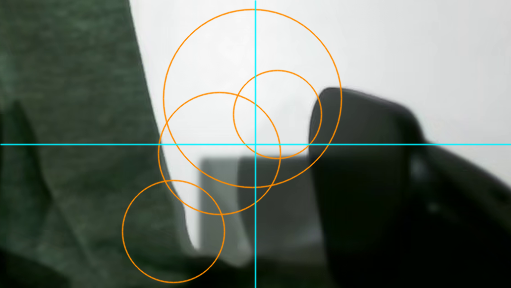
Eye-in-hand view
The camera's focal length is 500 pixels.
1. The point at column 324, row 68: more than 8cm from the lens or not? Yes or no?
yes
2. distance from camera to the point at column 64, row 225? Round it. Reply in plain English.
Its depth is about 11cm.
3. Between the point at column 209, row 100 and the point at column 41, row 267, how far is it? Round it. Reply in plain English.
I get 6cm.
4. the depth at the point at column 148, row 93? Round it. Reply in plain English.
12cm or so.
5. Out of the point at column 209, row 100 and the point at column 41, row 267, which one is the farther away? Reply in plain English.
The point at column 209, row 100 is deeper.
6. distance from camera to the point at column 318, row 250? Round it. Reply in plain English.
Roughly 12cm.
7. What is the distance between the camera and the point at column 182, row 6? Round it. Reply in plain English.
The point at column 182, row 6 sits about 13cm away.
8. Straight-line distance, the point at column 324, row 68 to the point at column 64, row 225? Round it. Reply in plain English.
My estimate is 7cm.
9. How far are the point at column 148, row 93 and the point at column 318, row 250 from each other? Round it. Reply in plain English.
About 5cm, straight-line.
